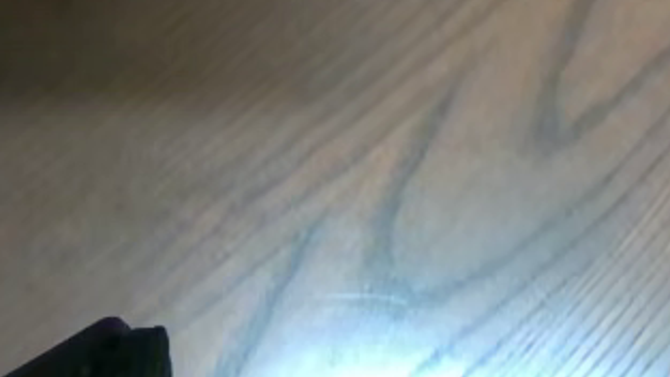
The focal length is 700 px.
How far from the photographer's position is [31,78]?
26.9 centimetres

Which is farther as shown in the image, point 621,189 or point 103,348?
point 621,189

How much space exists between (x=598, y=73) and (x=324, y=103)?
123 millimetres

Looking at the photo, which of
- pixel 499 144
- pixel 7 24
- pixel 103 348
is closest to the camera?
pixel 103 348

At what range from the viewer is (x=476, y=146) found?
0.289 meters

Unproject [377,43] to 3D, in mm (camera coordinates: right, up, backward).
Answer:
(18, 59, -283)

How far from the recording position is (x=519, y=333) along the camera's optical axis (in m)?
0.292

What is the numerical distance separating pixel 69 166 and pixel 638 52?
241 mm

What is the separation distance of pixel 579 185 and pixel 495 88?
0.056 meters

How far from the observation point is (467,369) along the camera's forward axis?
0.951ft

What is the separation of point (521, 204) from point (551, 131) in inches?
1.36

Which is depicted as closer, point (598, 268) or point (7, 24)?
point (7, 24)

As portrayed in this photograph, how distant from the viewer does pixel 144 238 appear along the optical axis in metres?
0.274

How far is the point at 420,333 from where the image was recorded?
28.7 centimetres

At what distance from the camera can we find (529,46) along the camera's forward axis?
0.290 metres

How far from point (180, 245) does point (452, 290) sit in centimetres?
10.9

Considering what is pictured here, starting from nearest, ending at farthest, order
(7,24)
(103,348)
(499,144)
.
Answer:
(103,348), (7,24), (499,144)

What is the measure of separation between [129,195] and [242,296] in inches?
2.24

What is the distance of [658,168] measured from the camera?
0.979 feet

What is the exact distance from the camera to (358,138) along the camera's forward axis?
283mm

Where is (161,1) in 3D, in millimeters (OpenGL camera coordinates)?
(-66, 72, -273)

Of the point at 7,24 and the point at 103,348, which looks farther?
the point at 7,24

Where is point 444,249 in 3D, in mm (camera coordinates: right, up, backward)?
(46, -25, -288)
